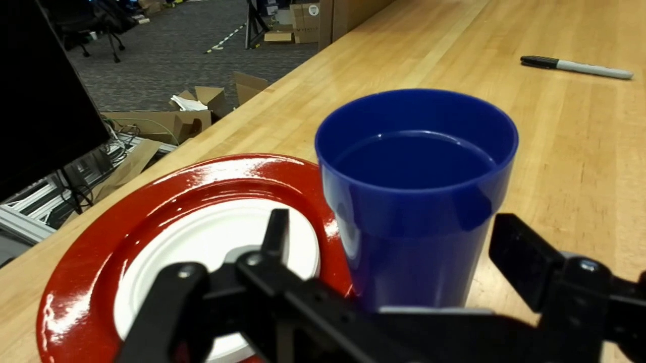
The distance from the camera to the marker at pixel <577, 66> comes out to 52.1 cm.
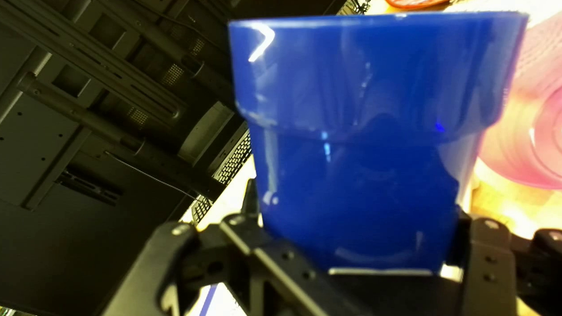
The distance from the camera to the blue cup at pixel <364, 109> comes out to 8.2 cm.
